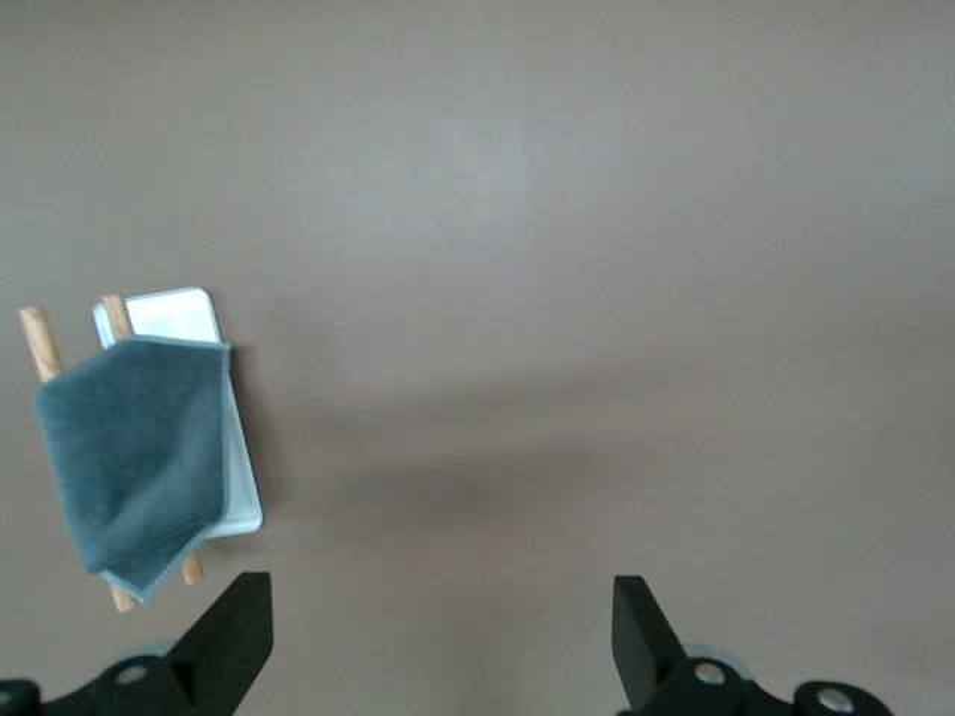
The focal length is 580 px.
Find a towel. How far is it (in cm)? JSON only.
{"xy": [130, 418], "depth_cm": 44.0}
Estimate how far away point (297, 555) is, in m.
0.576
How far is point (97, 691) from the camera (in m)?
0.099
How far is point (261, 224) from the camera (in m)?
0.518
